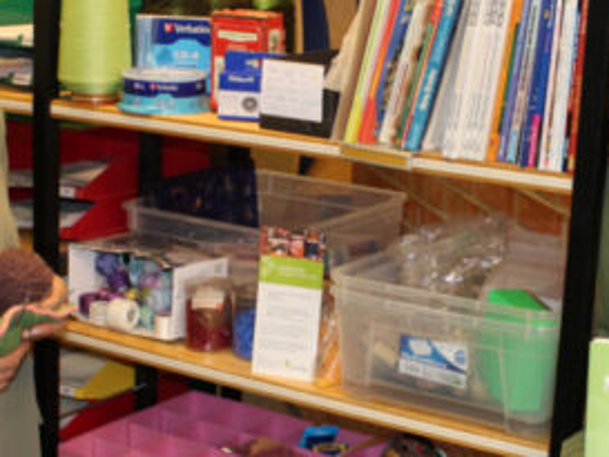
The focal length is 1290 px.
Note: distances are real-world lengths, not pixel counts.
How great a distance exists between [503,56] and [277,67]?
39cm

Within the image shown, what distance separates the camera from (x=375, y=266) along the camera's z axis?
7.23 feet

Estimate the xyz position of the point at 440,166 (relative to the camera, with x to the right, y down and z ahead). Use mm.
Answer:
(208, -96, 1977)

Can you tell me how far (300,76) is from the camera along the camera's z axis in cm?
211

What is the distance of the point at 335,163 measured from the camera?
356 cm

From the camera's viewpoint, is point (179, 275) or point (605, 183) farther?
point (179, 275)

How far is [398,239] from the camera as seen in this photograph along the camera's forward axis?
2.34 m

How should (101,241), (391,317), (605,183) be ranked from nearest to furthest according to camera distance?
1. (605,183)
2. (391,317)
3. (101,241)

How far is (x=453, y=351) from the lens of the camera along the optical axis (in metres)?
2.03

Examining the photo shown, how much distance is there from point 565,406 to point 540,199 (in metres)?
0.85

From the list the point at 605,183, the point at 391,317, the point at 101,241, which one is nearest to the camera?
the point at 605,183

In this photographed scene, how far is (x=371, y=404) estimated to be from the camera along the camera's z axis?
6.92 feet

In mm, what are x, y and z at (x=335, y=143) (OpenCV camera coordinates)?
(51, -137, 2083)

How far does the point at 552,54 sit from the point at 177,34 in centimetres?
77

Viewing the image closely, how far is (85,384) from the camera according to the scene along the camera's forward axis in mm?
2782

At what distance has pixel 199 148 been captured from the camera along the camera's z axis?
9.37 ft

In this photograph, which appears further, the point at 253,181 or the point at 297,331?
the point at 253,181

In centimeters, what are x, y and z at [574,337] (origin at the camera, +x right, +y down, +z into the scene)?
(39, 16, 184)

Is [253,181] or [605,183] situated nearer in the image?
[605,183]

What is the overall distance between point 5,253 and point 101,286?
1.56 feet

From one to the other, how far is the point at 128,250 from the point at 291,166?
828 mm

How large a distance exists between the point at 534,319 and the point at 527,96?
334 millimetres

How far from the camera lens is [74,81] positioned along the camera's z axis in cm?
235
